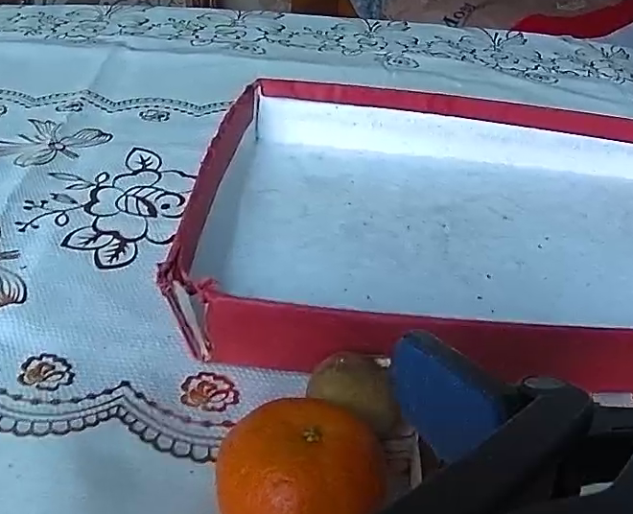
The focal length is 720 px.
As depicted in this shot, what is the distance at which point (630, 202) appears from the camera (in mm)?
369

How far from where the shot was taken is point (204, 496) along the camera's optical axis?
0.188 m

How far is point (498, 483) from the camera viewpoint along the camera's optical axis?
0.079 meters

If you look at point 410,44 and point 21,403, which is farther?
point 410,44

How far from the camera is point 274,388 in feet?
0.752

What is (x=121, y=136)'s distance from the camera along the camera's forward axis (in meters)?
0.378

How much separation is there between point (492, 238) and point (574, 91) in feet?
0.903

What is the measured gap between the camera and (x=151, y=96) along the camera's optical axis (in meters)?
0.438

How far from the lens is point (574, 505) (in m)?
0.072

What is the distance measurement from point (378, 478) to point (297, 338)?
0.193 feet

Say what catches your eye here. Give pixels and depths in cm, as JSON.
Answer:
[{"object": "red tray", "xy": [504, 345], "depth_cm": 22.3}, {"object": "orange", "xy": [299, 478], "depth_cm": 16.4}]

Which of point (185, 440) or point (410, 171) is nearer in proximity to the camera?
point (185, 440)

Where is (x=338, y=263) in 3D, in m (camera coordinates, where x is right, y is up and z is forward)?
(0.009, -0.003, 0.293)

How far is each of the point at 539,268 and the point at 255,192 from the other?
13.5cm

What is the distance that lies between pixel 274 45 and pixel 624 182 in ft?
0.982

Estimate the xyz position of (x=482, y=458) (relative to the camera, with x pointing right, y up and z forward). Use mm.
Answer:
(21, -25, 84)

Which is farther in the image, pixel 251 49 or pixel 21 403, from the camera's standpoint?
pixel 251 49

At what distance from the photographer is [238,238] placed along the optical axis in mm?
299
